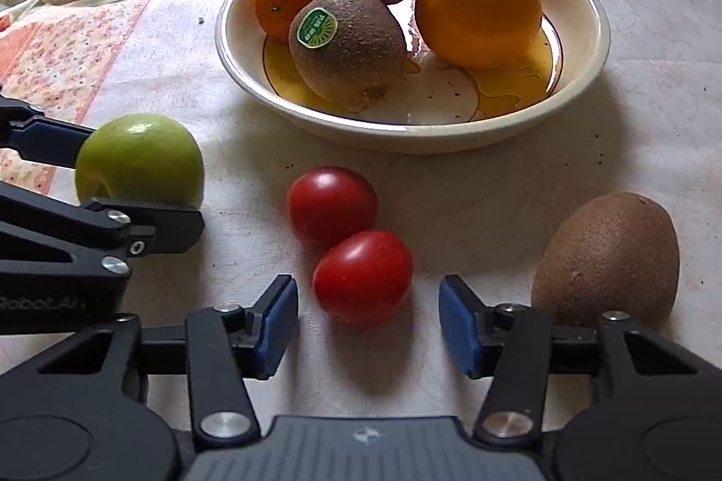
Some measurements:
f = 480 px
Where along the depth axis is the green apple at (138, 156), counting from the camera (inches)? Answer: Somewhere near 6.4 in.
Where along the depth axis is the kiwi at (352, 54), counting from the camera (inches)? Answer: Somewhere near 7.7 in.
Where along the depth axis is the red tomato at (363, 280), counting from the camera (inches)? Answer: Somewhere near 5.2 in.
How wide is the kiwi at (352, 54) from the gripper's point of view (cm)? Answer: 4.8 cm, roughly.
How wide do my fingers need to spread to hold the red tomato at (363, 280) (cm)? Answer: I'd estimate 3.1 cm.
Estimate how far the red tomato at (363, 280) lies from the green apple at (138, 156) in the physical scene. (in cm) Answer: ~9.4 cm
